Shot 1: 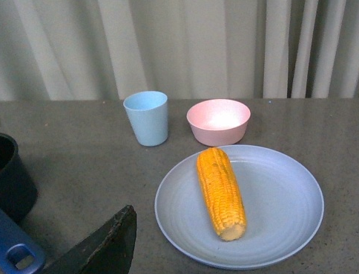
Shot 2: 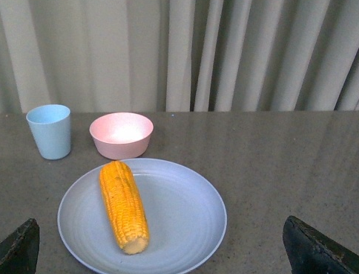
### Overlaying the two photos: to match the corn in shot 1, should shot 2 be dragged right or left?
right

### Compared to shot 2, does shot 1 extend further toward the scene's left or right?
left

